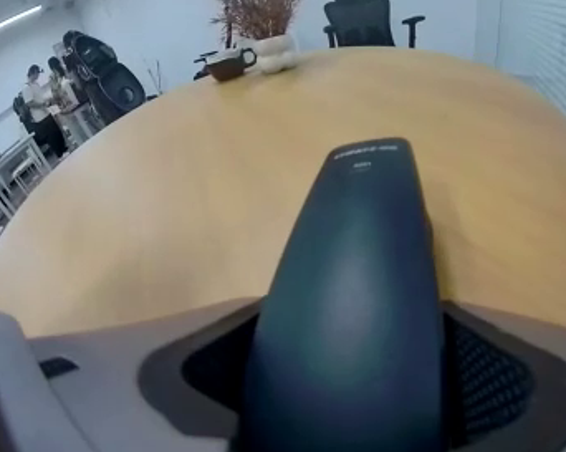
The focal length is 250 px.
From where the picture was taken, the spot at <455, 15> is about 1.38 metres away.
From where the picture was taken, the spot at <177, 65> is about 3.53 metres away.
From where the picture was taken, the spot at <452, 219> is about 0.15 metres away.
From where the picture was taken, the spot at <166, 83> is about 3.88 metres away.
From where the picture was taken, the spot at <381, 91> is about 0.33 metres away.
